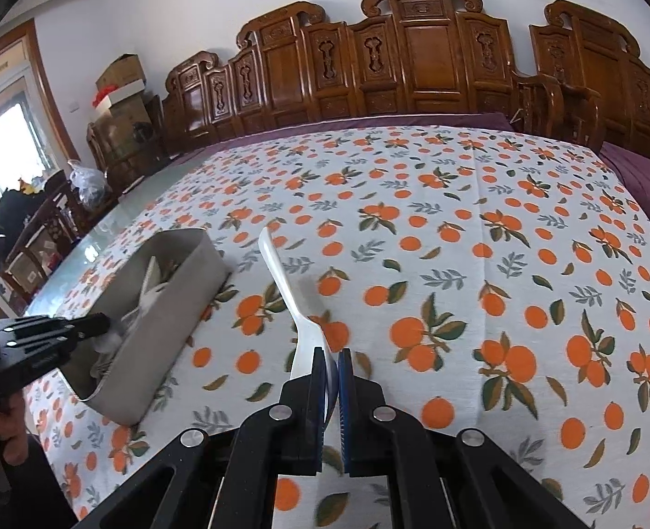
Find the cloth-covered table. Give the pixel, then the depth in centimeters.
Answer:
[493,263], 21.9 centimeters

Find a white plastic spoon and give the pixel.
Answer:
[282, 282]

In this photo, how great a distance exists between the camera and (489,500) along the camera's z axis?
38mm

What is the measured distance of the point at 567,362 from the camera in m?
0.134

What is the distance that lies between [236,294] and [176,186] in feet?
1.767

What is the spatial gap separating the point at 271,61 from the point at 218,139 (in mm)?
606

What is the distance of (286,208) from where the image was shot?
37.5 cm

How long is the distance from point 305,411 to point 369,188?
0.326 meters

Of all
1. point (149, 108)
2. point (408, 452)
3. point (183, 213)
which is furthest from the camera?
point (149, 108)

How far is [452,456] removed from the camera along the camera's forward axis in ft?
0.195

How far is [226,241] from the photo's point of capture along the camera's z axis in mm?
351

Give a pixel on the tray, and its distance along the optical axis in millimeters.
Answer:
(181,309), 233 millimeters

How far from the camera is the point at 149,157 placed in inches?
63.61

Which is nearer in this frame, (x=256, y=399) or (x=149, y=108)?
(x=256, y=399)

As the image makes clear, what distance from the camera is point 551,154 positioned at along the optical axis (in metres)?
0.358

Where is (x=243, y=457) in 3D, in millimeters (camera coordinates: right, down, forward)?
(-21, 48, 57)

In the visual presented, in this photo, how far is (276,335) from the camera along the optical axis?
0.220m

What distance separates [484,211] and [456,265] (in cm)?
9.8

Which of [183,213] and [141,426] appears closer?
[141,426]

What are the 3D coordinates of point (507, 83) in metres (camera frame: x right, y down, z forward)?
(0.717, -0.748, 0.787)
